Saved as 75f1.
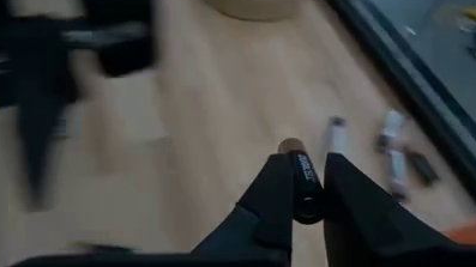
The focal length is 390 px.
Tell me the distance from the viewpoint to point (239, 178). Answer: 13.6 inches
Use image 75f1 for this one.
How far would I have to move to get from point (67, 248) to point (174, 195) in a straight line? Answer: 3.3 inches
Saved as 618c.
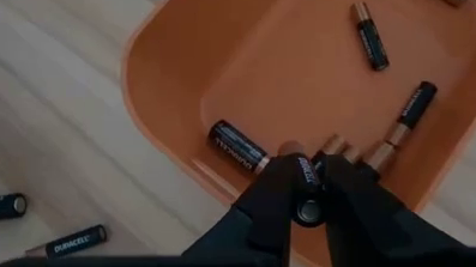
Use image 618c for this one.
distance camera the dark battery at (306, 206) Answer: 3.7 inches
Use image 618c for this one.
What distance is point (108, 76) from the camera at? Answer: 9.8 inches
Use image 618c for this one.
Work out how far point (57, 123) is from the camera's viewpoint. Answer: 9.7 inches
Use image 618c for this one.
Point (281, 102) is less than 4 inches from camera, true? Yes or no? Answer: no
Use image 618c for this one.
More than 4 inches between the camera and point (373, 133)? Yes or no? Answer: yes
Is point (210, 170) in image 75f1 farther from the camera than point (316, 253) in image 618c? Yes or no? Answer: yes
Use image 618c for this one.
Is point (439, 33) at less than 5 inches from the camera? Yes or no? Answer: no
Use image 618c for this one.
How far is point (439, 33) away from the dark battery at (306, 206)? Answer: 7.4 inches
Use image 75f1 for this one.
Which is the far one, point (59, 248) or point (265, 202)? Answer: point (59, 248)
